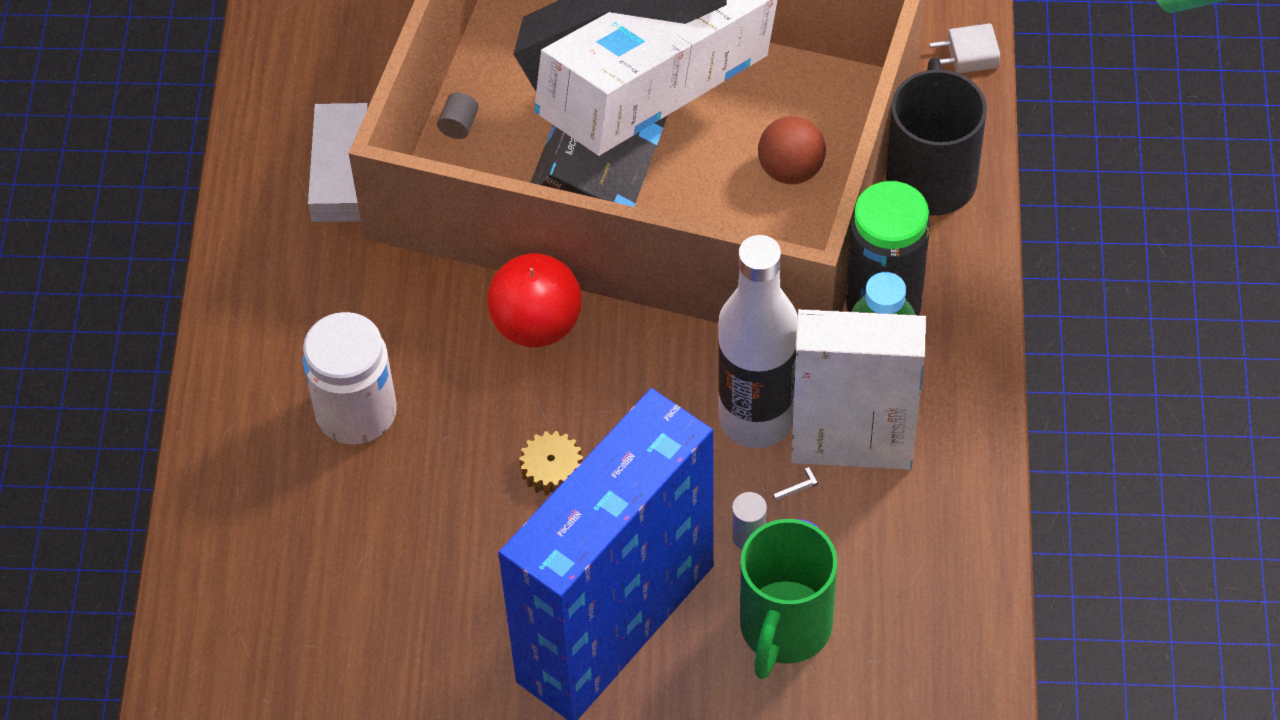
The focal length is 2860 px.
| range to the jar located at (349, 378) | 7.2 feet. |
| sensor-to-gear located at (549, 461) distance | 7.4 feet. |
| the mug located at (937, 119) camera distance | 7.8 feet. |
